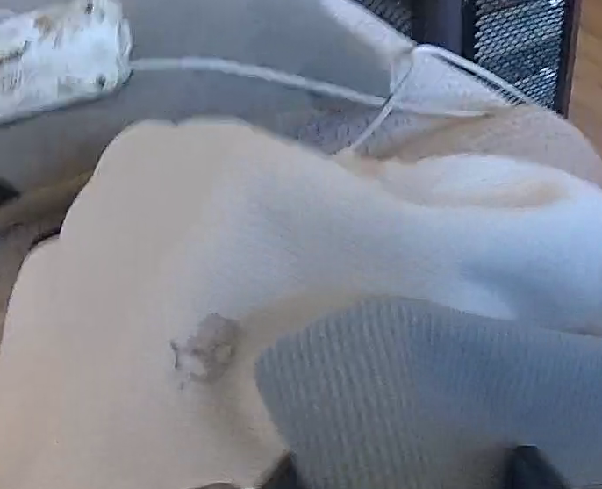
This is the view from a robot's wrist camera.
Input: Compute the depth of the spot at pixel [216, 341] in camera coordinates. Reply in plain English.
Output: Around 15.7cm.
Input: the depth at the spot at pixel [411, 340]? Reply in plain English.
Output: The camera is 13.1cm from the spot at pixel [411, 340].
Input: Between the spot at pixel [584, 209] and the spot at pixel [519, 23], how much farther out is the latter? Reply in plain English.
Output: It's 56.2cm farther away.
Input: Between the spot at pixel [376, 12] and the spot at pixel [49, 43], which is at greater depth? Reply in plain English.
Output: The spot at pixel [376, 12], I'd say.
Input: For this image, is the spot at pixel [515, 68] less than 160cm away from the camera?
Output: Yes.
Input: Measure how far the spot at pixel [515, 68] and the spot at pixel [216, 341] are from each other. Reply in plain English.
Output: My estimate is 72.3cm.
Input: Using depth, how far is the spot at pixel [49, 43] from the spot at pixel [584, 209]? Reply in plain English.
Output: Straight line: 27.3cm.
